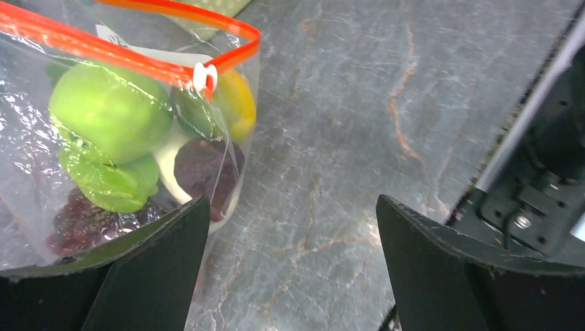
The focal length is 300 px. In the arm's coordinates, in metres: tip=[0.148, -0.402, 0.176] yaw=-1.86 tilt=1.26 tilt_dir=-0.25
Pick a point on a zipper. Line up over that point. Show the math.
Zipper: pixel (23, 23)
Going straight down, the gripper lands at: (316, 243)
Offset right in the image ≈ -0.140 m
Offset up in the image ≈ 0.094 m
Image right, in the arm's axes = (cos(yaw), sin(yaw)) = (cos(-1.86), sin(-1.86)) = (-0.285, -0.958)
Image up, in the arm's axes = (-sin(yaw), cos(yaw)) = (0.958, -0.285)
Move = offset right × image right + offset up × image up = -0.140 × (-0.285, -0.958) + 0.094 × (0.958, -0.285) = (0.130, 0.107) m
New position = tip + move = (0.148, -0.402) + (0.130, 0.107) = (0.278, -0.295) m
Length of the move = √(0.130² + 0.107²) = 0.168 m
Lined up before the move (within 0.02 m)? 0.168 ≥ 0.02, so no
